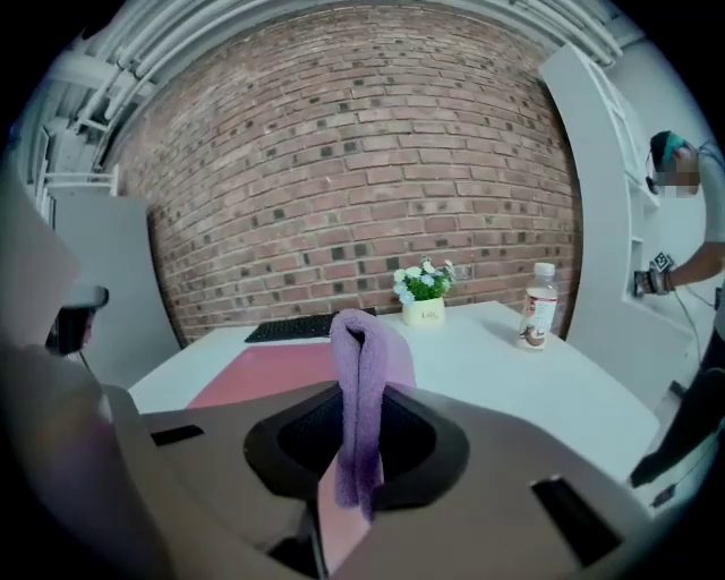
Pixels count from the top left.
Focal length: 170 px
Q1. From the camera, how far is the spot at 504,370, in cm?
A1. 25.0 centimeters from the camera.

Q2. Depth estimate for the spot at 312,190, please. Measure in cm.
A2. Approximately 50.4 centimeters.

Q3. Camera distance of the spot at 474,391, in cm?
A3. It's 23.1 centimeters away.

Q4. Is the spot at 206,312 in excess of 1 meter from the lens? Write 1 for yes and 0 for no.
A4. 0

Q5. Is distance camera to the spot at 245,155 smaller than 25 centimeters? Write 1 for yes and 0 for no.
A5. 0

